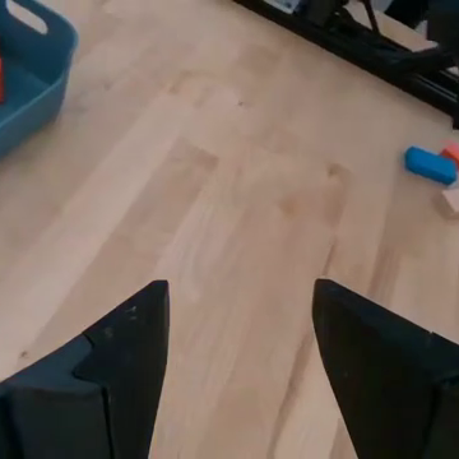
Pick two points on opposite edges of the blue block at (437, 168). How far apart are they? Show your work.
Real size ≈ 6.6 cm
Opposite edges: (406, 156), (456, 175)
Apparent size = sqrt((456 - 406)^2 + (175 - 156)^2) = 53 px
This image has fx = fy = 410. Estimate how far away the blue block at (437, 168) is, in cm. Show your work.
Depth = focal length * real size / apparent size = 410 * 6.6 / 53 = 51.1 cm
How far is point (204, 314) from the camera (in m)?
0.341
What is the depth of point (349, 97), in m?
0.542
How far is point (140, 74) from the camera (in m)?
0.465
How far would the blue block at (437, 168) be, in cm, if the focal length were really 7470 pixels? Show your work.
Depth = focal length * real size / apparent size = 7470 * 6.6 / 53 = 930.2 cm
